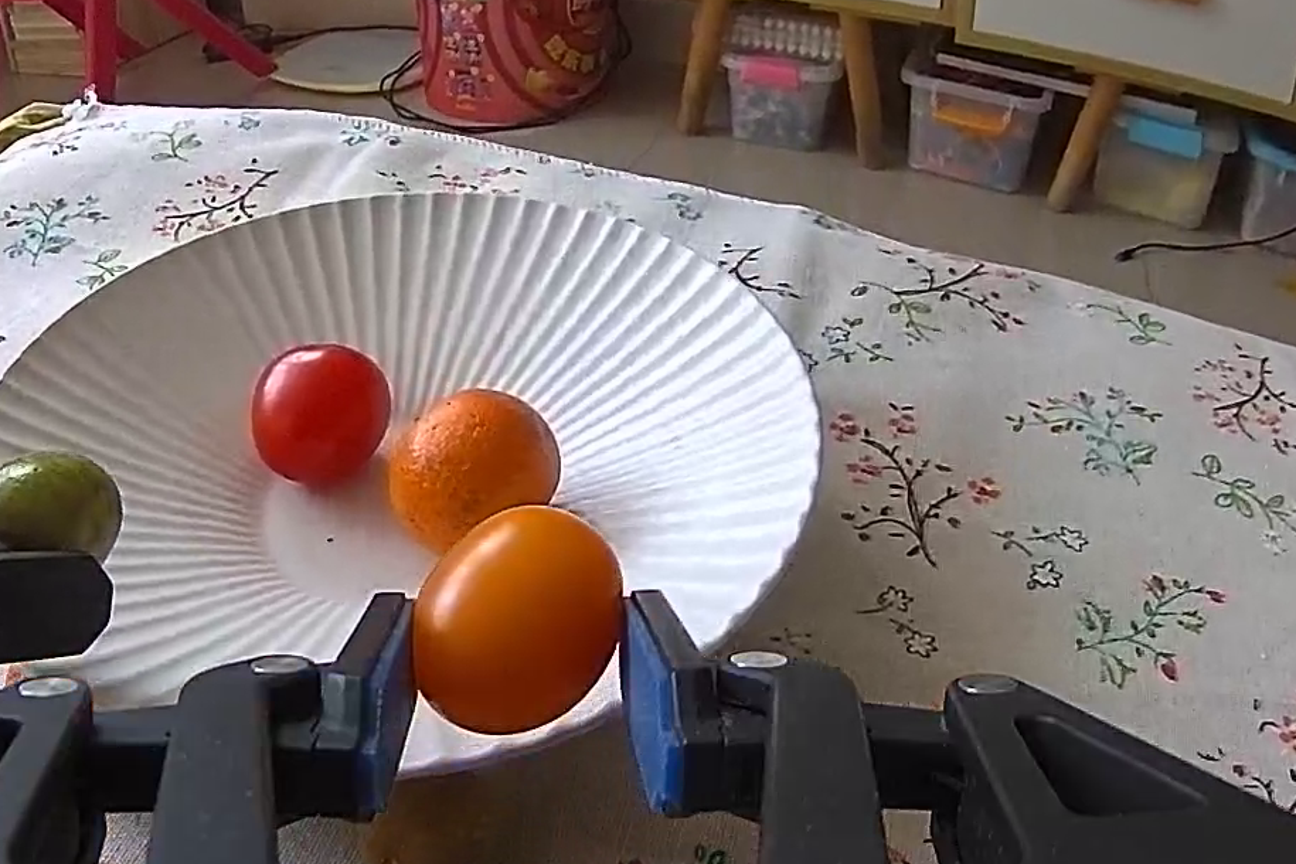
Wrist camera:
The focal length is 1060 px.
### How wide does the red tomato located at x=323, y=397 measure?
around 3.7 centimeters

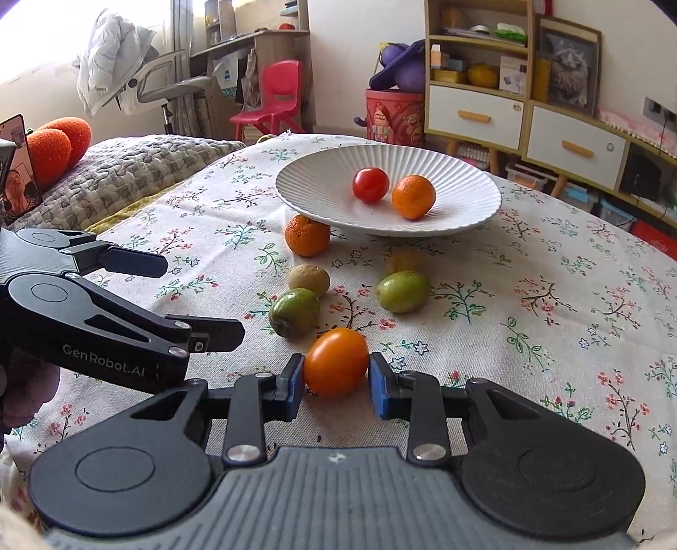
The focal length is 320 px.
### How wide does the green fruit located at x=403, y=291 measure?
around 3.4 centimeters

